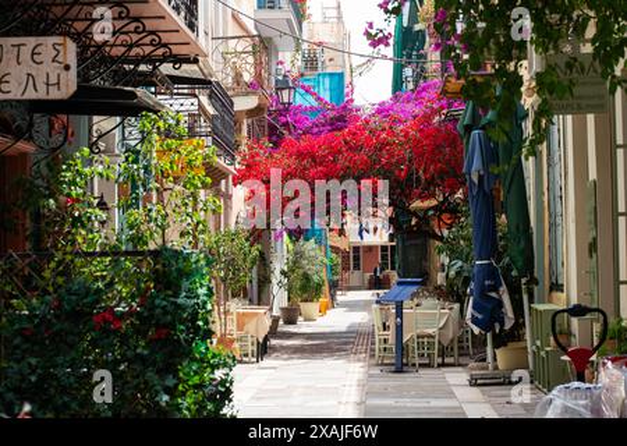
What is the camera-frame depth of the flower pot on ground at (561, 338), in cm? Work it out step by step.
Edge pixels: (551, 340), (570, 340)
Actual span across the line of sight ≈ 20.5 cm
Apparent span = 570 − 551 = 19 px
Focal length ≈ 1290 px
Depth = focal length × actual span / apparent span = 1290 × 20.5 / 19 = 1391.8 cm
